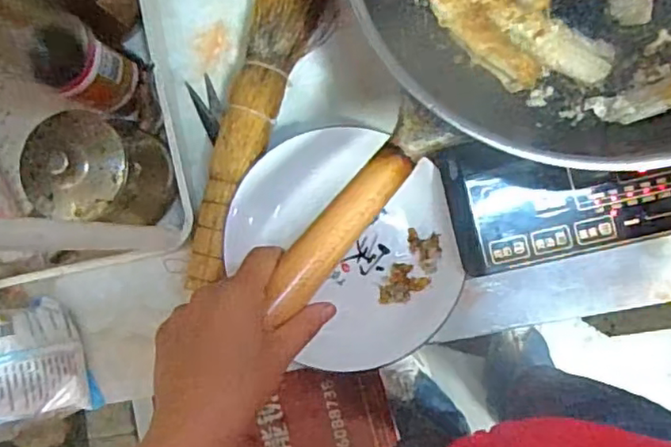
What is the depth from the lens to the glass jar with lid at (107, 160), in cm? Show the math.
Edges: (18, 167), (173, 167)
True size across the line of sight ≈ 12.0 cm
Size in the image = 173 − 18 = 155 px
Focal length ≈ 610 px
Depth = focal length × true size / size in the image = 610 × 12.0 / 155 = 47.2 cm
